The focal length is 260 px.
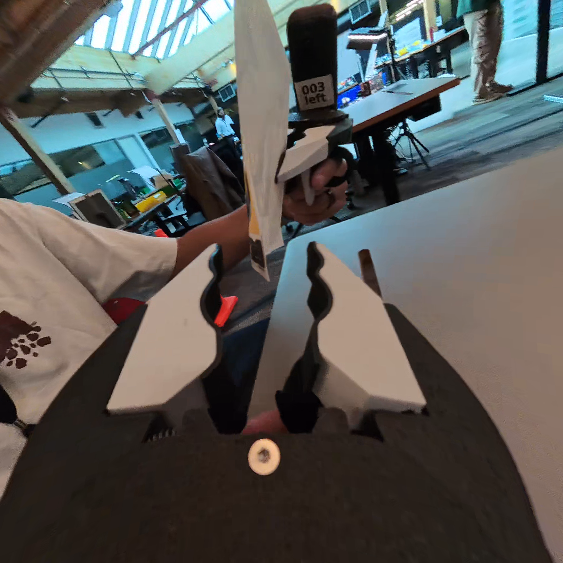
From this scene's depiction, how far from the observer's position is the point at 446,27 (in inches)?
183.64

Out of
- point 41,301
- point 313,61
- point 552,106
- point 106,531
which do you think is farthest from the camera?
point 552,106

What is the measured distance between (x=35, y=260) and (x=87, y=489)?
0.475m

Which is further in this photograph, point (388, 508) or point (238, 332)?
point (238, 332)

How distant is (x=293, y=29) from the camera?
0.234 meters

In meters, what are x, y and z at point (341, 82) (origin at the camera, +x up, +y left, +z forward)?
(2.827, -0.835, 3.698)

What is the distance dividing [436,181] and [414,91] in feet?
2.922

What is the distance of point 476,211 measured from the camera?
44.9cm

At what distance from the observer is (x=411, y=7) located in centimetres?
488.8

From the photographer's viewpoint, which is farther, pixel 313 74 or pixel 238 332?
pixel 238 332

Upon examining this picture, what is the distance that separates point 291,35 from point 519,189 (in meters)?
0.436

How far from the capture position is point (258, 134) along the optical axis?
0.142 metres

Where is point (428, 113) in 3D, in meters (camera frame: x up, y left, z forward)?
(0.905, -0.781, 1.437)

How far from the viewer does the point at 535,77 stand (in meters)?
2.923

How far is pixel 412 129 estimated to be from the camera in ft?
11.181

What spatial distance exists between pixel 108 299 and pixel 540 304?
0.598 meters

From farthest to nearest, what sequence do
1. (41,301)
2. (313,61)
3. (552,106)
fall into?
(552,106) > (41,301) > (313,61)

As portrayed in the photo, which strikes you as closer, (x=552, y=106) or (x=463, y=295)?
(x=463, y=295)

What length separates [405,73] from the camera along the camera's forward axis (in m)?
4.724

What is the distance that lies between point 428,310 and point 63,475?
1.168 ft

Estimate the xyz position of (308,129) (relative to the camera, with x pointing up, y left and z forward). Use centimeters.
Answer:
(14.5, -2.5, 24.8)

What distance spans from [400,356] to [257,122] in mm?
131

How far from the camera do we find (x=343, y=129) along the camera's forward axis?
0.235 metres
